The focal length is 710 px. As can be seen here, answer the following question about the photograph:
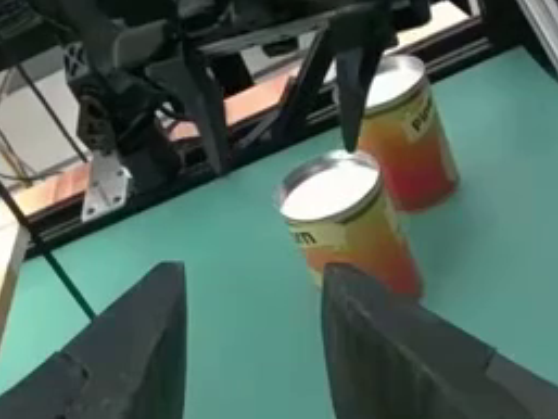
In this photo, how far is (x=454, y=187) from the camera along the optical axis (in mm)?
549

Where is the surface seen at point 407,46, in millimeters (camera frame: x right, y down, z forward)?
(128, -167, 730)

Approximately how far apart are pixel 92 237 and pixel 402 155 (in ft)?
1.097

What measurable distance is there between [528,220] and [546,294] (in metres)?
0.068

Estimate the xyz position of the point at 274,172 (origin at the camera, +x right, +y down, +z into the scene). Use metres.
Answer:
(-0.006, -0.035, 0.661)

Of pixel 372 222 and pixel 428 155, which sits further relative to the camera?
pixel 428 155

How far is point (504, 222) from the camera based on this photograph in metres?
0.502

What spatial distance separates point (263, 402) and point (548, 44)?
37.2cm

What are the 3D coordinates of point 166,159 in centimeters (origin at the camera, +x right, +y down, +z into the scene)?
(-11.4, -5.0, 69.5)

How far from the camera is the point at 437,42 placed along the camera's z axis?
709 mm

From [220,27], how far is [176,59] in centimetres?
3.3

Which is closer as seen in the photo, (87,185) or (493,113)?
(493,113)

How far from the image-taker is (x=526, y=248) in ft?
1.564

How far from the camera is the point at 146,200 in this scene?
698 millimetres

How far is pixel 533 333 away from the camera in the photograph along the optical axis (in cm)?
42.4

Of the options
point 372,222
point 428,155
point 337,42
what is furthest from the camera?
point 428,155

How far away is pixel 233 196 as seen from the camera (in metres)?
0.659

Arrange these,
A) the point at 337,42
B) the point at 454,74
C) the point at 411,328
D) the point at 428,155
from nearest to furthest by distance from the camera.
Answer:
the point at 411,328 < the point at 337,42 < the point at 428,155 < the point at 454,74

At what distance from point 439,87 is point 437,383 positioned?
2.047ft

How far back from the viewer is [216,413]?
0.463m

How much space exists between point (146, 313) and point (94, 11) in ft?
1.923

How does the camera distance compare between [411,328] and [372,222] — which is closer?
[411,328]

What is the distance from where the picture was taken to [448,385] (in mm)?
70
